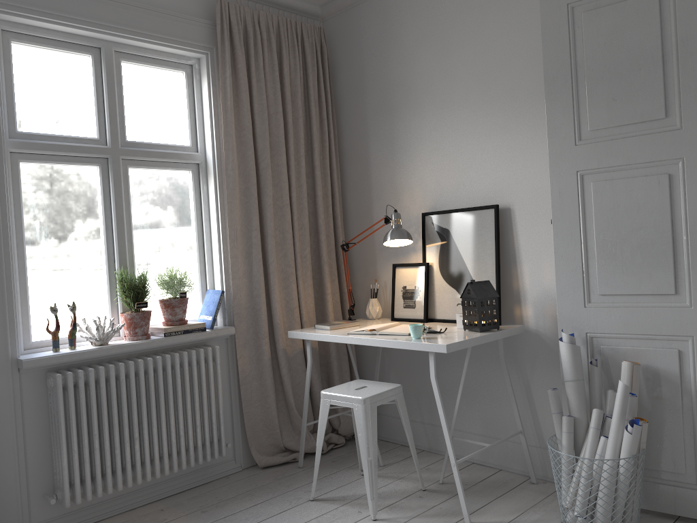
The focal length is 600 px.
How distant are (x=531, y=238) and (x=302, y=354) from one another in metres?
1.48

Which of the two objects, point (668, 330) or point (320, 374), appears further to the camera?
point (320, 374)

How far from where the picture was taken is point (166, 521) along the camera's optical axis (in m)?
2.80

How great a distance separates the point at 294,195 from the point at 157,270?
0.90m

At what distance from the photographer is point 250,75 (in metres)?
3.46

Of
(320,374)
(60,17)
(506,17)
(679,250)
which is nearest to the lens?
(679,250)

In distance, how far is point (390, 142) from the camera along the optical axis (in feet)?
11.9

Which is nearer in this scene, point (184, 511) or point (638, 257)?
point (638, 257)

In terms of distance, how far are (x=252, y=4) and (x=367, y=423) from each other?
8.27 feet

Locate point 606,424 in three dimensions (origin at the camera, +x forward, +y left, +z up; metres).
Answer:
(2.49, -1.06, -0.68)

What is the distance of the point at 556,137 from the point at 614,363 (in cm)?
103

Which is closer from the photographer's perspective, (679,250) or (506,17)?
(679,250)

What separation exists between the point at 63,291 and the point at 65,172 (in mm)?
579

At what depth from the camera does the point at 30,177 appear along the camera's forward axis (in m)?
2.85

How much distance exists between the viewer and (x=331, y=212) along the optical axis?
3.83 metres

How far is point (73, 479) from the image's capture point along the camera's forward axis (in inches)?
106

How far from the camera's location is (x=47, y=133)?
2906 millimetres

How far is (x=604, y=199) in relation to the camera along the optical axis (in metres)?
2.61

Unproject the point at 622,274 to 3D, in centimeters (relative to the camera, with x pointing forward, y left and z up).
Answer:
(258, -117, -7)

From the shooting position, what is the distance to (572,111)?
2.67 m

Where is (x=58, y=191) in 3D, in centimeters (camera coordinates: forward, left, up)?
(293, 141, 33)

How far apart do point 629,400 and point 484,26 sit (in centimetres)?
195

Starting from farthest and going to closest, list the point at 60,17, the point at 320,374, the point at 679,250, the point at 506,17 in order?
1. the point at 320,374
2. the point at 506,17
3. the point at 60,17
4. the point at 679,250
